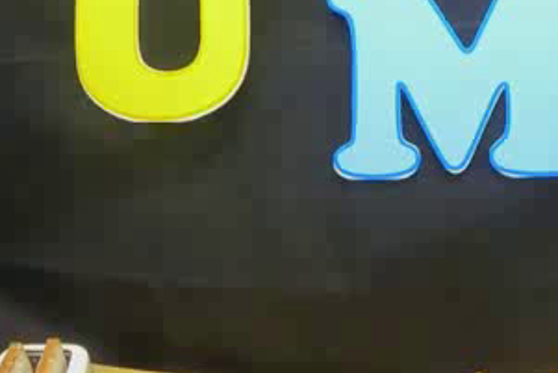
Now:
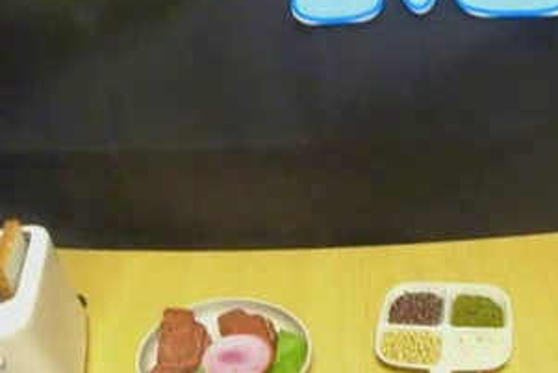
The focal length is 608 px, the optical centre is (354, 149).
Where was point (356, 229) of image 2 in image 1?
[383, 367]
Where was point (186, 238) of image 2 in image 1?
[216, 367]
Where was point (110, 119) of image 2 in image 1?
[152, 250]
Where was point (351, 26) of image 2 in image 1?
[389, 183]
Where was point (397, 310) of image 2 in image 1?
out of view
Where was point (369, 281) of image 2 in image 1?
out of view
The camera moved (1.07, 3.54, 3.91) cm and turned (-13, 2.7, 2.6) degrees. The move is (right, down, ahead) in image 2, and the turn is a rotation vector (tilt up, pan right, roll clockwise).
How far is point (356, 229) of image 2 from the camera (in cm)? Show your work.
Same point in image 1: (383, 367)
Lens distortion: too large to triangulate
Depth by eye ~ 83.4 cm
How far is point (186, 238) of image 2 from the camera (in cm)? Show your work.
Same point in image 1: (216, 367)
Lens distortion: too large to triangulate
Depth by eye ~ 83.6 cm
